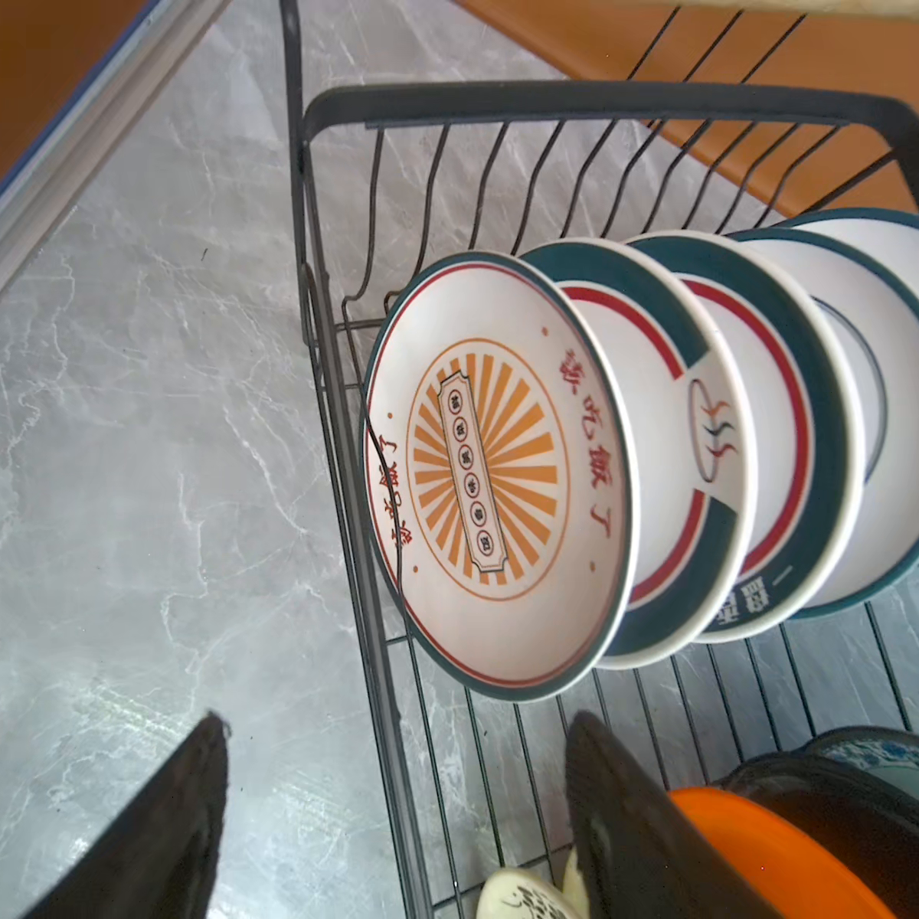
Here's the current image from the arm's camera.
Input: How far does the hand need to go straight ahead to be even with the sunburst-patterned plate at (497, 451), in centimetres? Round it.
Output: 13 cm along the approach axis.
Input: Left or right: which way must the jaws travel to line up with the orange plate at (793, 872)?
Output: Right, as far as I can tell.
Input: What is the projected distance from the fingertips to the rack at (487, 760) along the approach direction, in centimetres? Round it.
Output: The rack at (487, 760) is 13 cm ahead.
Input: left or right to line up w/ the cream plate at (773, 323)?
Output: Going by the photo, right.
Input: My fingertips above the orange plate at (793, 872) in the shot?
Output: Yes.
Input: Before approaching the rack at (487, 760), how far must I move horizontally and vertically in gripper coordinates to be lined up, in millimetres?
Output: The sideways and vertical offset from the gripper's axis to the rack at (487, 760) is 52 mm to the right and 191 mm down.
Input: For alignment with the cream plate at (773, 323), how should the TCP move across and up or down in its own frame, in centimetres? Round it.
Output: The alignment correction needed for the cream plate at (773, 323) in the end effector's frame is 14 cm to the right and 4 cm up.
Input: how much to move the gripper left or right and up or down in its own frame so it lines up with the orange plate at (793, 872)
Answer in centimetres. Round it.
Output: It's 16 cm to the right and 14 cm down.
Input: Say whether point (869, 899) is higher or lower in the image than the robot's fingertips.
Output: Point (869, 899) is lower in the image.
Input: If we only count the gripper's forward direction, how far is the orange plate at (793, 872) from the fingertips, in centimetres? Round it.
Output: That'd be 5 cm.
